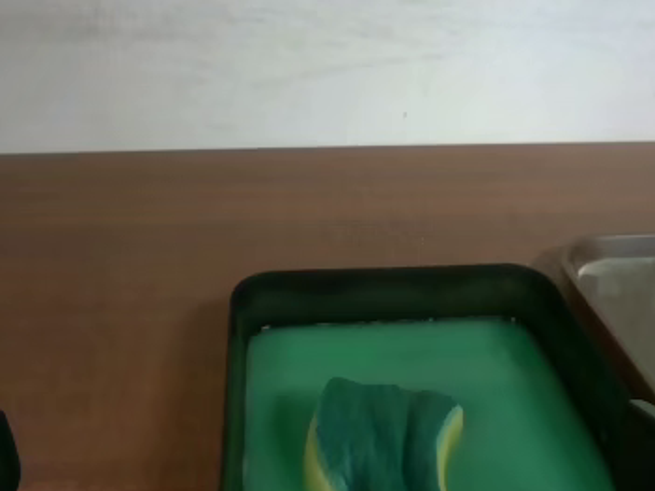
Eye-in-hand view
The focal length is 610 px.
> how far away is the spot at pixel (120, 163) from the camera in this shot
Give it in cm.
58.6
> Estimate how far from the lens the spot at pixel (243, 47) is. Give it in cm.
56.8
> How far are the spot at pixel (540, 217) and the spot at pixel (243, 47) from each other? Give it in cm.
31.1
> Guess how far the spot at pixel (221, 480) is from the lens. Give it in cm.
26.0
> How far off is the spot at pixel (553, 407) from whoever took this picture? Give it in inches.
12.7
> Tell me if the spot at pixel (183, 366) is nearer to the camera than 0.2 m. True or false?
False.
